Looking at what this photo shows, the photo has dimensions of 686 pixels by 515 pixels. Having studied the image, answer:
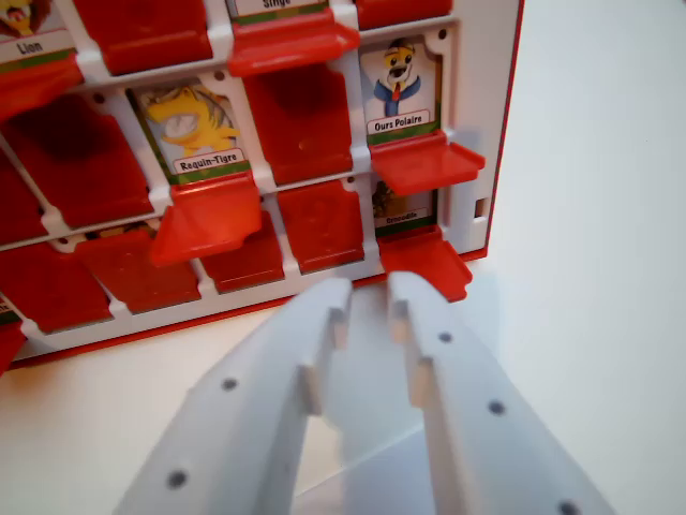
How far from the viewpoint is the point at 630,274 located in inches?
6.55

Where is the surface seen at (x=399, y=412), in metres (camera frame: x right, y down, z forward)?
(0.021, 0.068, 0.152)

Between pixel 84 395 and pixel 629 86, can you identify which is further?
pixel 629 86

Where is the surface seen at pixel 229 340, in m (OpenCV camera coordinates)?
(-0.049, 0.039, 0.155)

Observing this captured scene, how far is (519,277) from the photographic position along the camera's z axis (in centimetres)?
16.4

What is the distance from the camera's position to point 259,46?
0.087 metres

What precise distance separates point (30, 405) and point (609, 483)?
0.236m

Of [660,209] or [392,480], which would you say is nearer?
[392,480]

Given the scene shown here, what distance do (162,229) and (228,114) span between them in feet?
0.127

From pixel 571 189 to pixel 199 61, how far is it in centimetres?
16.3

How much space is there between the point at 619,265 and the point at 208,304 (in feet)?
0.580

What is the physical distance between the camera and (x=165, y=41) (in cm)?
8.8

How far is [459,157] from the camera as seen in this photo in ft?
0.349

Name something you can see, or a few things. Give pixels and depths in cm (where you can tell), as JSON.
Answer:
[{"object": "Requin-Tigre card", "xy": [199, 127], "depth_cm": 11.0}, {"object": "partly hidden card", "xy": [399, 206], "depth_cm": 14.3}, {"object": "card labelled Singe", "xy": [277, 6]}, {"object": "red game board", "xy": [304, 129], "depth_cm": 11.0}, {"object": "plain white table", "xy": [600, 215], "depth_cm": 17.1}]

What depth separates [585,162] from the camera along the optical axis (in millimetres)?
175

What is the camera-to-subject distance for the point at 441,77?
0.115 meters

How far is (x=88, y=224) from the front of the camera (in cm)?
11.2

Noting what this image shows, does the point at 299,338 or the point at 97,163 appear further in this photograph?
the point at 97,163
